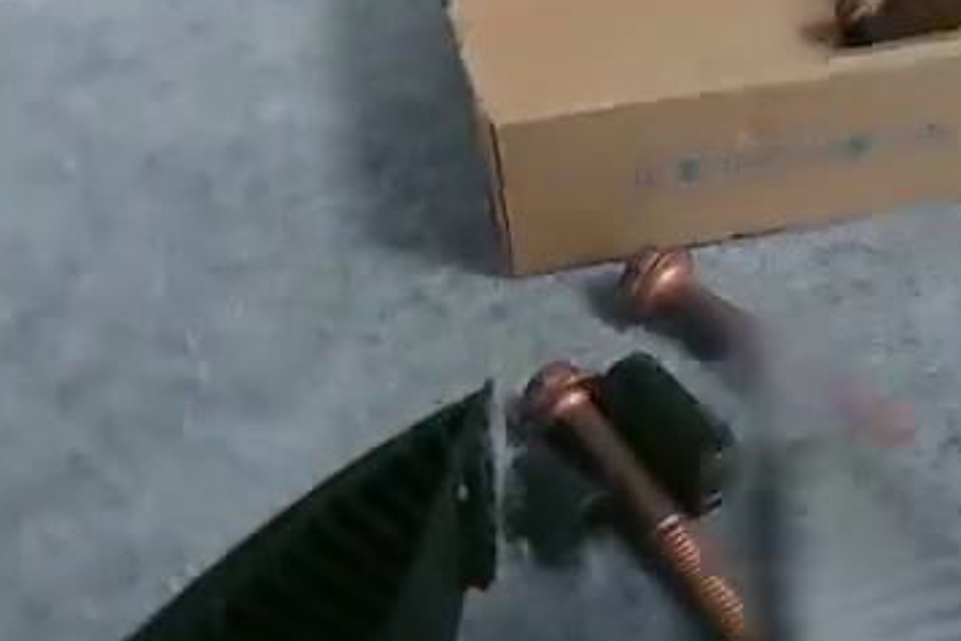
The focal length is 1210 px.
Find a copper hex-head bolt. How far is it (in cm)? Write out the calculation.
Location: (663, 292)
Edges: (635, 255), (730, 354)
Apparent size = √((730 − 635)² + (354 − 255)²) = 137 px
Actual size ≈ 3.1 cm
Distance from the camera = focal length × actual size ÷ apparent size = 1210 × 3.1 ÷ 137 = 27.4 cm
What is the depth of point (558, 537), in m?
0.23
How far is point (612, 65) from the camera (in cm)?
36.9
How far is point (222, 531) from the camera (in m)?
0.25
